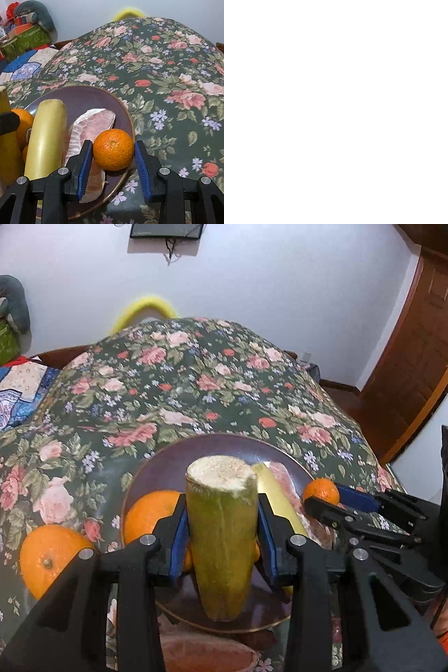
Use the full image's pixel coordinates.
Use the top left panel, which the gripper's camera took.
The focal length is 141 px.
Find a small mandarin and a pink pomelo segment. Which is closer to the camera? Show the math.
Small mandarin: pixel (113, 149), depth: about 10.6 cm
Pink pomelo segment: pixel (91, 123), depth: about 15.7 cm
Depths: 10.6 < 15.7
Closer: small mandarin
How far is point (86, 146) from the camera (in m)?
0.105
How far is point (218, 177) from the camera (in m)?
0.110
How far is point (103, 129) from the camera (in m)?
0.153
